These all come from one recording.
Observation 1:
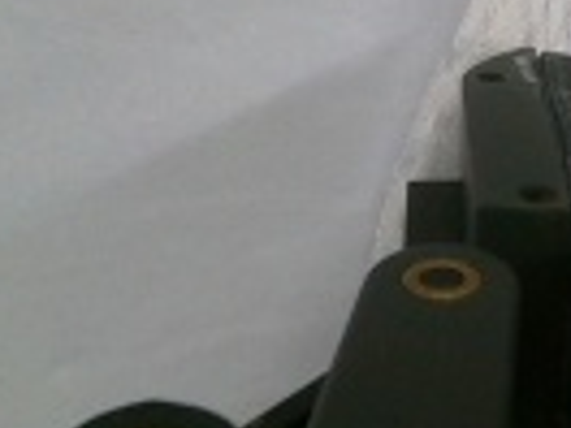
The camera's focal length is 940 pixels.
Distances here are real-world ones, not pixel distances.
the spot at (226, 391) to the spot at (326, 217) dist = 0.021 metres
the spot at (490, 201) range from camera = 0.074 metres
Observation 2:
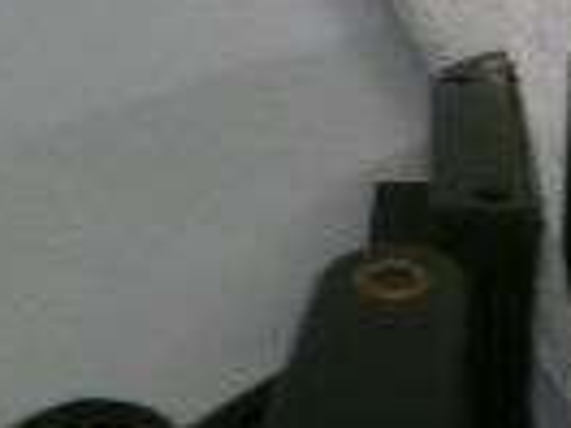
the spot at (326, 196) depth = 0.113 metres
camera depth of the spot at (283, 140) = 0.114 metres
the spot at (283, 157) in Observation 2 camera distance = 0.114 metres
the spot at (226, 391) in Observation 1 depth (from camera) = 0.102 metres
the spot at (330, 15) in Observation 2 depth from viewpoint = 0.119 metres
